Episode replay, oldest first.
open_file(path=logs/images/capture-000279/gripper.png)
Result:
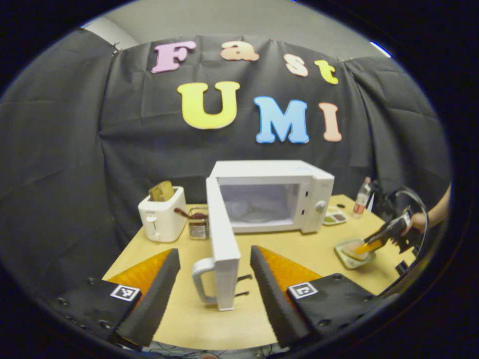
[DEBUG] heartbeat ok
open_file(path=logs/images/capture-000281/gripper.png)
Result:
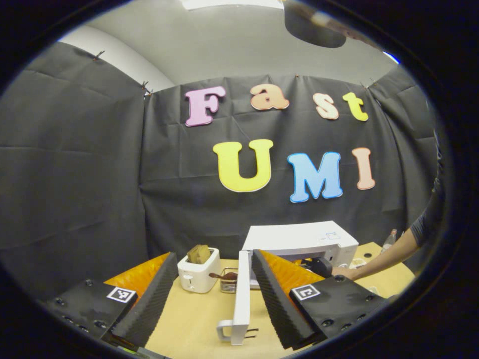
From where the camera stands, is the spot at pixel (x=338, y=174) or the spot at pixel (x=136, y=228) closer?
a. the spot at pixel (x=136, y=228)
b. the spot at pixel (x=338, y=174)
a
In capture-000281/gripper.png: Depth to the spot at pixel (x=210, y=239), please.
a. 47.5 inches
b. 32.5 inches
b
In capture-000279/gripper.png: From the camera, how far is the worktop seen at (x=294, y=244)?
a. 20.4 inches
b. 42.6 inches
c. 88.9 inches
a
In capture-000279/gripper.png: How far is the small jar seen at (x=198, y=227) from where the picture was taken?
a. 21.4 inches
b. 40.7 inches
a
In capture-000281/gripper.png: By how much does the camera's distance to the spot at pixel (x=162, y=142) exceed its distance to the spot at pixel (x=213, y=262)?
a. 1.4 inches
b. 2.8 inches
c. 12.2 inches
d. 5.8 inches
c
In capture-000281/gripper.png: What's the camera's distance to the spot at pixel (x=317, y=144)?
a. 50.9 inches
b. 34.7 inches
b
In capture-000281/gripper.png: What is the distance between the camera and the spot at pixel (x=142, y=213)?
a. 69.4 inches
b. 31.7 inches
b
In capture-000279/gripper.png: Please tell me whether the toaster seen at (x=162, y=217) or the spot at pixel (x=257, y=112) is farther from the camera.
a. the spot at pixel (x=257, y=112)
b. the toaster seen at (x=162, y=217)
a
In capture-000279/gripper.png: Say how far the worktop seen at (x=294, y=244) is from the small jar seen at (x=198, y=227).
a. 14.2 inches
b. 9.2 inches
a
